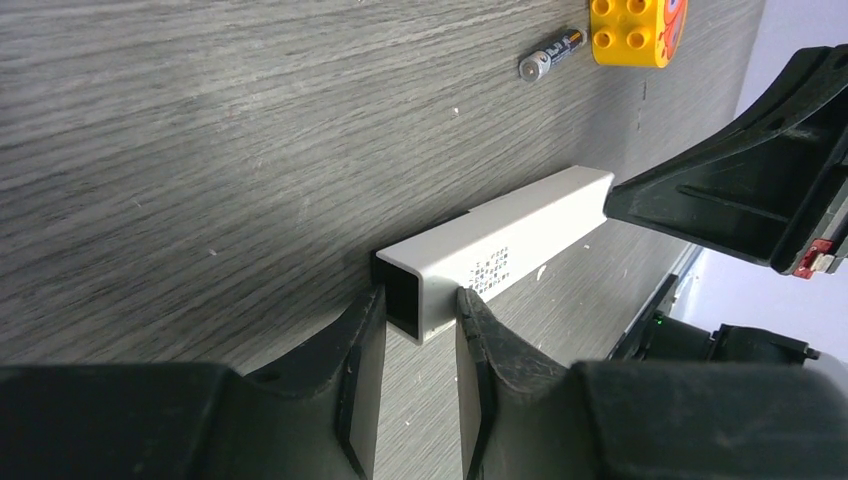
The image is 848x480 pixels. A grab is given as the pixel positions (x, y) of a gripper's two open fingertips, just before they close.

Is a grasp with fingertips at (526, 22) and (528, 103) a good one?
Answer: Yes

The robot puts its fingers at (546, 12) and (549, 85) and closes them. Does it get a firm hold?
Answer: Yes

